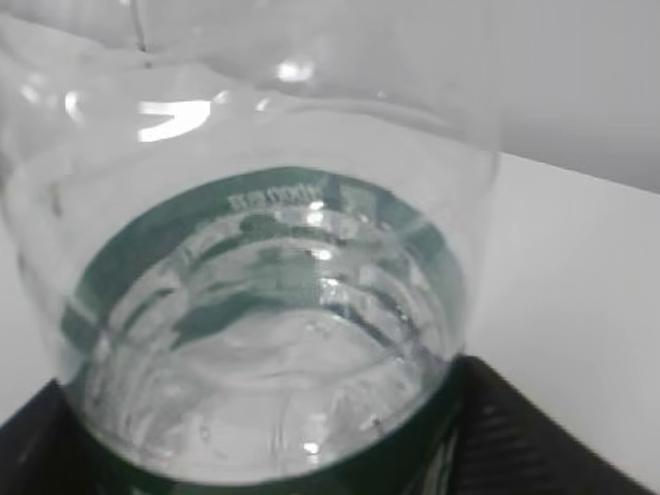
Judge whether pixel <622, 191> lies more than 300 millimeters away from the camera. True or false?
true
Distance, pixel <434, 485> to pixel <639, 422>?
~181 millimeters
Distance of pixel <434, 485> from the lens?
~105 millimeters
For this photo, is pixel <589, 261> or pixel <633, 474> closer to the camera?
pixel <633, 474>
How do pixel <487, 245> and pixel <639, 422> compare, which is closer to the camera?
pixel <639, 422>
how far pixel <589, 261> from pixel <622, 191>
~59 millimeters
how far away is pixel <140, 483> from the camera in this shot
~84 millimeters
